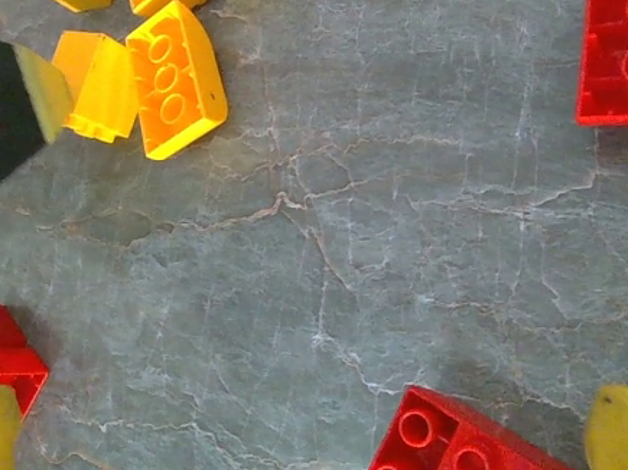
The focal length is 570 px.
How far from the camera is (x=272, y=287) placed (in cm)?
20.7

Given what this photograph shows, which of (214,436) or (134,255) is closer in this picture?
(214,436)

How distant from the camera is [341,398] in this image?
186 mm

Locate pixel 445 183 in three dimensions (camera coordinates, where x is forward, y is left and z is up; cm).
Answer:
(18.1, -4.2, 1.7)

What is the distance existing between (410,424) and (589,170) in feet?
0.285

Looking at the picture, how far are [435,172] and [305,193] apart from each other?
4.9 centimetres

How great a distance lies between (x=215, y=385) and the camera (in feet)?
0.696

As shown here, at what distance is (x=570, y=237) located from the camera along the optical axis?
16.0cm

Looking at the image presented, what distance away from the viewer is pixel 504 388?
162 mm

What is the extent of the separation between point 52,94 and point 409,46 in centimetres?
13.1

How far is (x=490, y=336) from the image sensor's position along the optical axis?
166 mm

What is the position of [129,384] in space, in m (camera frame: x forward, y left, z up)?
(0.234, 0.076, -0.061)

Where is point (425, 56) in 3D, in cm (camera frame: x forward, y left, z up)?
(19.3, -3.9, 6.2)

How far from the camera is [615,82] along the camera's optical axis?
5.60 inches

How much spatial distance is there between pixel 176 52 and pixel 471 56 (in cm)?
11.9

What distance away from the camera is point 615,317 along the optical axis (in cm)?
15.1

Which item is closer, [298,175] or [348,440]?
[348,440]

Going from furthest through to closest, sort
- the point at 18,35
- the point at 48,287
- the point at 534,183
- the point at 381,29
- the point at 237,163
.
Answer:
the point at 18,35, the point at 48,287, the point at 237,163, the point at 381,29, the point at 534,183

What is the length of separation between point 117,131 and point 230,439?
0.146m

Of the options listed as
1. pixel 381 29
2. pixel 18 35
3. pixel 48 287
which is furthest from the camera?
pixel 18 35

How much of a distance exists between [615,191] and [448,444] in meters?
0.083

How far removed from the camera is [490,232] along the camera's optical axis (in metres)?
0.172

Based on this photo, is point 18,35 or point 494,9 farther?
point 18,35
